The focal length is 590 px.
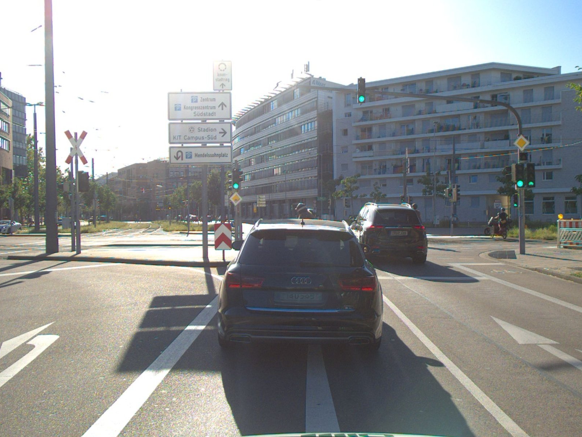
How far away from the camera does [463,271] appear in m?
15.6

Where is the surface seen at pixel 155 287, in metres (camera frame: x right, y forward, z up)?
(-2.85, 12.46, -1.38)

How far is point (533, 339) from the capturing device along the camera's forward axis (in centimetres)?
727

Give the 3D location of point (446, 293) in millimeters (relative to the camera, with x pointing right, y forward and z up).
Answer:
(3010, 11245, -1380)

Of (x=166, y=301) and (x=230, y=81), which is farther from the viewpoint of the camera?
(x=230, y=81)

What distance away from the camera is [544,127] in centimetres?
7793

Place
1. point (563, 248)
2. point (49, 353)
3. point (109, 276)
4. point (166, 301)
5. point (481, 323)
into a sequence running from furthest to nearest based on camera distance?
1. point (563, 248)
2. point (109, 276)
3. point (166, 301)
4. point (481, 323)
5. point (49, 353)

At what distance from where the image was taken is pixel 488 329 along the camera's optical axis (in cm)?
798

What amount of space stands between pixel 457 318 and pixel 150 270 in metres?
9.76

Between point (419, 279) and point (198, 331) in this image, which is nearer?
point (198, 331)

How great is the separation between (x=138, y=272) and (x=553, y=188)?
73.1 meters

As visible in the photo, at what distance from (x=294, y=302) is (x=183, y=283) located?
24.7 feet

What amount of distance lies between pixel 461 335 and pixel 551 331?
123 centimetres

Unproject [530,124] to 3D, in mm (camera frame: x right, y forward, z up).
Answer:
(32506, 78261, 12176)

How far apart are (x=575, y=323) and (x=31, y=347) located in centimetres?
741

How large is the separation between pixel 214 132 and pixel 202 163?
3.37 feet

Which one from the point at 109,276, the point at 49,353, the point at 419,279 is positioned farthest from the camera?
the point at 109,276

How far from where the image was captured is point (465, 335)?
301 inches

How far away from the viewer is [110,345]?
703 centimetres

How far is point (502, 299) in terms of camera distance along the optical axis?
10592 millimetres

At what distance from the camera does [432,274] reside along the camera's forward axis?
14.9m

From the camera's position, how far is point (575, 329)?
7963 mm

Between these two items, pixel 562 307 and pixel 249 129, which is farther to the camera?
pixel 249 129
